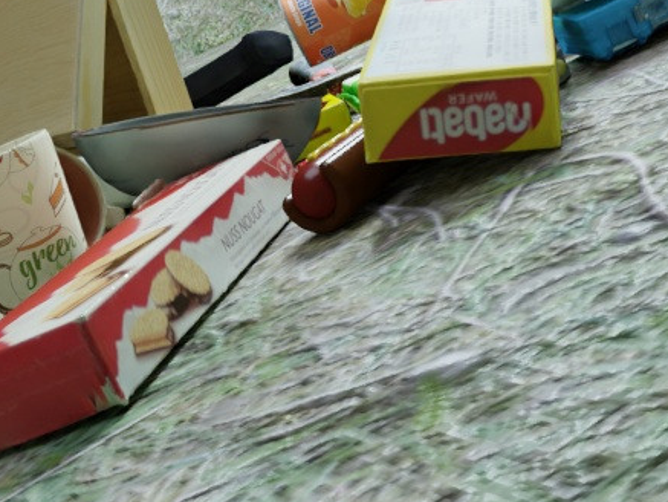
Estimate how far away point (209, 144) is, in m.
0.821
